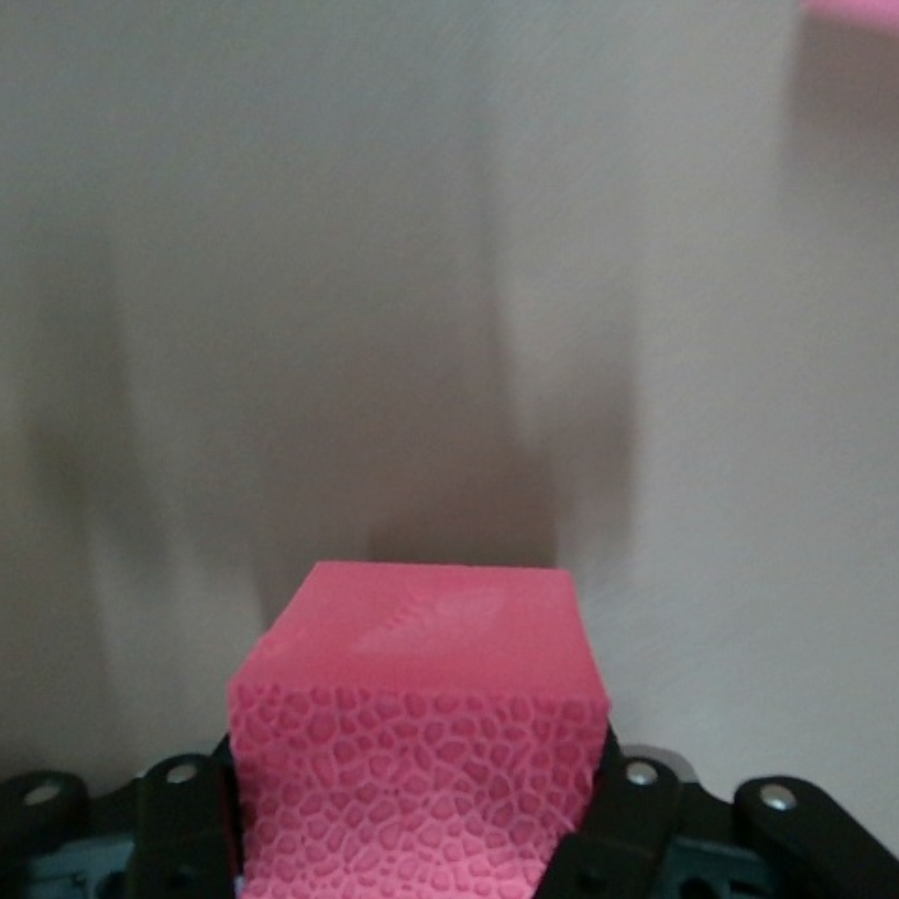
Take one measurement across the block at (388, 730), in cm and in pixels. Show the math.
Actual span ≈ 5.9 cm
Endpoints: (231, 730), (605, 730)
Span in the image = 605 - 231 = 374 px
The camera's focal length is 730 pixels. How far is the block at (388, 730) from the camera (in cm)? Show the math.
Depth = focal length × actual span / span in the image = 730 × 5.9 / 374 = 11.5 cm
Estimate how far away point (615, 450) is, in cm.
17.4
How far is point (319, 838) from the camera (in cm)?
11.7
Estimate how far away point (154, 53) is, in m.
0.15
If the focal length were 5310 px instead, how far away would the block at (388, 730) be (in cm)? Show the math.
Depth = focal length × actual span / span in the image = 5310 × 5.9 / 374 = 83.8 cm
